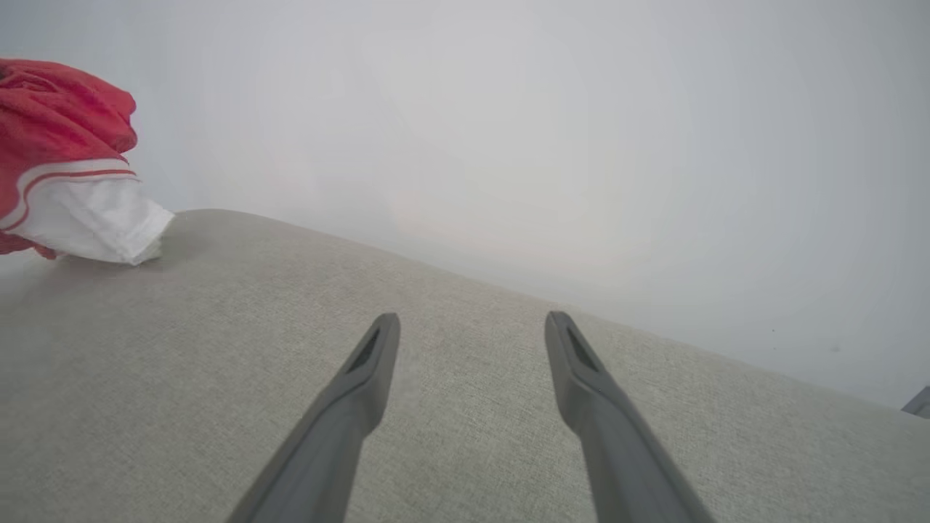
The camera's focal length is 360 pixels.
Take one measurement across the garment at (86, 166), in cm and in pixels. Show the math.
Actual size ≈ 17.9 cm
Edge pixels: (86, 73), (86, 258)
Size in pixels = 258 − 73 = 185 px
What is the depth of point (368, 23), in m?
0.45
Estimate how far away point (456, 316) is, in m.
0.33
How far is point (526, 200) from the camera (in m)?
0.46
